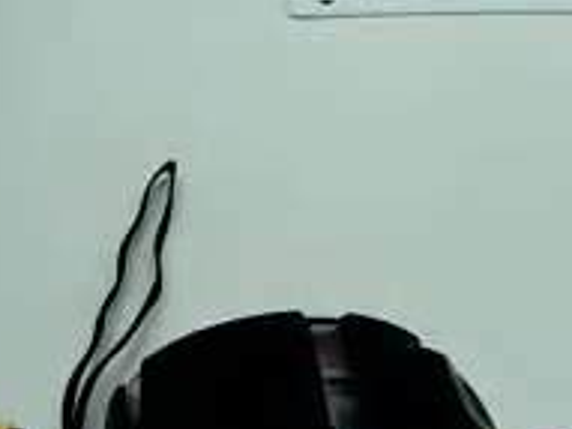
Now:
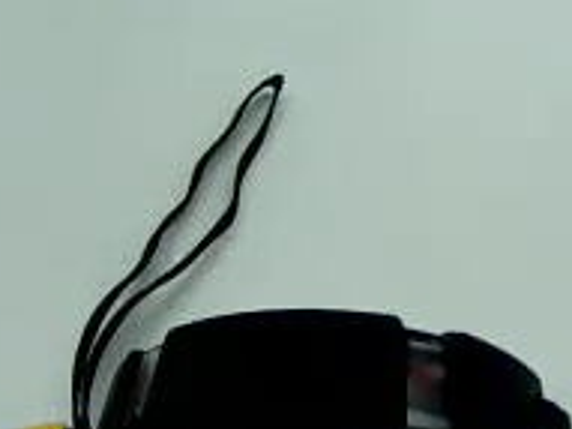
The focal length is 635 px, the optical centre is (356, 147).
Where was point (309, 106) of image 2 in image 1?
[205, 182]
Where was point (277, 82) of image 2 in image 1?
[170, 167]
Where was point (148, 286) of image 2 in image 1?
[106, 355]
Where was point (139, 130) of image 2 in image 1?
[62, 232]
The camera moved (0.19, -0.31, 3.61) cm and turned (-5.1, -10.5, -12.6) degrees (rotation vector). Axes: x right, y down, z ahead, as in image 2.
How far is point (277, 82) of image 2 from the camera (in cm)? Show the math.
Same point in image 1: (170, 167)
Lens distortion: too large to triangulate
Depth ≈ 25.2 cm
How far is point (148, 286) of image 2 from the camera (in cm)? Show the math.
Same point in image 1: (106, 355)
Lens distortion: too large to triangulate
Depth ≈ 17.3 cm
